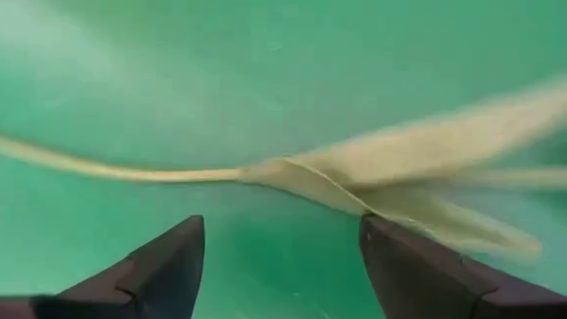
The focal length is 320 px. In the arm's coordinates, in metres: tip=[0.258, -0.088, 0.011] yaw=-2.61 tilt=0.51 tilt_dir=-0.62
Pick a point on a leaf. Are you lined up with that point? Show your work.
Leaf: at (399, 193)
Going straight down, the gripper lands at: (285, 226)
Offset right in the image: about 0.043 m
Offset up in the image: about 0.013 m
Image right, in the arm's axes = (cos(yaw), sin(yaw)) = (cos(-2.61), sin(-2.61)) = (-0.862, -0.507)
Image up, in the arm's axes = (-sin(yaw), cos(yaw)) = (0.507, -0.862)
Move = offset right * image right + offset up * image up = 0.043 * (-0.862, -0.507) + 0.013 * (0.507, -0.862) = (-0.030, -0.033) m
New position = tip + move = (0.258, -0.088) + (-0.030, -0.033) = (0.228, -0.121) m
Distance to move = sqrt((-0.030)^2 + (-0.033)^2) = 0.045 m
Lined up (within 0.02 m)? 0.045 >= 0.02, so no
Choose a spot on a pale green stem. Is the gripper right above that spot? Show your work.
Pale green stem: at (182, 174)
Going straight down, the gripper lands at: (285, 226)
Offset right in the image: about -0.042 m
Offset up in the image: about 0.021 m
Image right, in the arm's axes = (cos(yaw), sin(yaw)) = (cos(-2.61), sin(-2.61)) = (-0.862, -0.507)
Image up, in the arm's axes = (-sin(yaw), cos(yaw)) = (0.507, -0.862)
Move = offset right * image right + offset up * image up = -0.042 * (-0.862, -0.507) + 0.021 * (0.507, -0.862) = (0.047, 0.003) m
New position = tip + move = (0.258, -0.088) + (0.047, 0.003) = (0.305, -0.085) m
Distance to move = sqrt(0.047^2 + 0.003^2) = 0.047 m
Lined up (within 0.02 m)? 0.047 >= 0.02, so no
